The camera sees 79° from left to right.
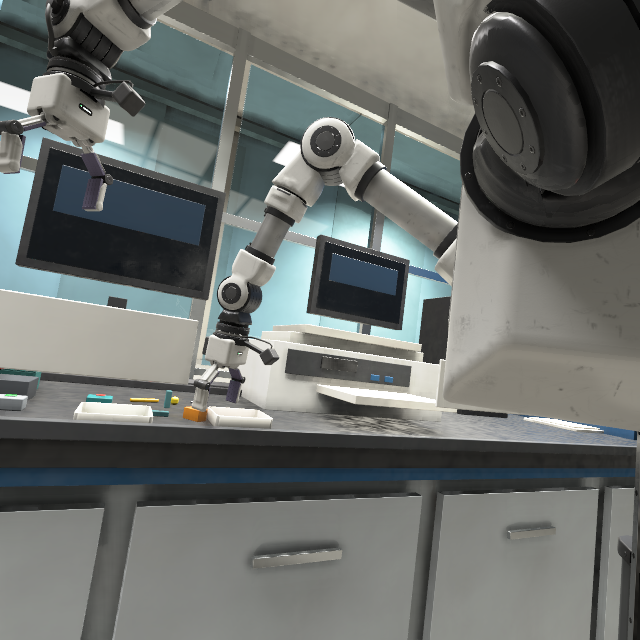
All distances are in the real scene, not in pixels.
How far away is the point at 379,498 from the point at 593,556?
2.943 ft

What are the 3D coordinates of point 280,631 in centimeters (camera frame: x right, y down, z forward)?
(-8.1, 63.5, 79.2)

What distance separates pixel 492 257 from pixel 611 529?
1536 millimetres

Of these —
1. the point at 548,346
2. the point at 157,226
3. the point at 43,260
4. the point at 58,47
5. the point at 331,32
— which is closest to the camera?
the point at 548,346

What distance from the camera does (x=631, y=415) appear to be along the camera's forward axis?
0.26m

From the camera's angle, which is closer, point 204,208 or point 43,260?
point 43,260

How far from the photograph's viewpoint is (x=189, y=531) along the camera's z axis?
2.368 feet

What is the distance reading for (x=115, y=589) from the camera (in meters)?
0.71

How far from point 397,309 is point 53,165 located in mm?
1539

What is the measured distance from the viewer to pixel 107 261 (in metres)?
1.37

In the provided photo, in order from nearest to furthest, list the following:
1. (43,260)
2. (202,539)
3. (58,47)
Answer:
(58,47)
(202,539)
(43,260)

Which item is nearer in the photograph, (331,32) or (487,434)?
(487,434)

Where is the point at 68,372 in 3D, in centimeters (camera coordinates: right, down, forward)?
(-41.0, 8.6, 63.4)

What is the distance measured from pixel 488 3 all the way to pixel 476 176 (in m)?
0.11

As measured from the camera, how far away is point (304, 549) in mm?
821

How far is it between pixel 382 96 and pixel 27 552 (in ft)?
10.09

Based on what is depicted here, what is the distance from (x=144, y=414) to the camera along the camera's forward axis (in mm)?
834

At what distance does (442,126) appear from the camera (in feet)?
9.96

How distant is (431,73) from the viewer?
2.52 metres

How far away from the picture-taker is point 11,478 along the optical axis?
0.60 meters

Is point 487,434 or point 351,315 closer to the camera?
point 487,434

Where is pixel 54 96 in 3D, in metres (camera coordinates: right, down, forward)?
(-0.310, -0.261, 0.454)

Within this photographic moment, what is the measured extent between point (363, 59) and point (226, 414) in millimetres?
2479
